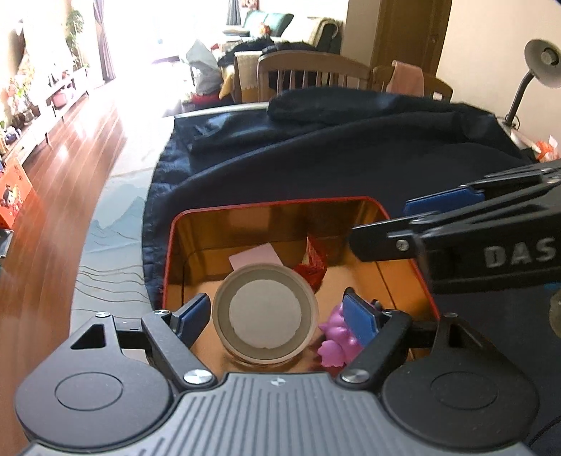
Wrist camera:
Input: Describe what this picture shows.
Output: A black robotic gripper is held over an open red-rimmed container with a round pale-topped object, a purple object and a few other small items in it, on a table covered with dark cloth in a home-like room.
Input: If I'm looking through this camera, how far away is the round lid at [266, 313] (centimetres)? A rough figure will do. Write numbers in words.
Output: nineteen centimetres
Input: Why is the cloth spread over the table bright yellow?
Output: It isn't yellow; it's dark navy or black.
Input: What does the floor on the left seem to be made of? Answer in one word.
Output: Wood
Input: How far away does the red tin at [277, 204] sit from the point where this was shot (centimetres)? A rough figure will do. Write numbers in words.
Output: twenty-three centimetres
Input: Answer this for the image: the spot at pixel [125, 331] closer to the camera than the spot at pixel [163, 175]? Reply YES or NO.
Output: YES
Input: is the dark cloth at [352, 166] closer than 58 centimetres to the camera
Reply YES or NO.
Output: YES
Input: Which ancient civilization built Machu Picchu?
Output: The Inca
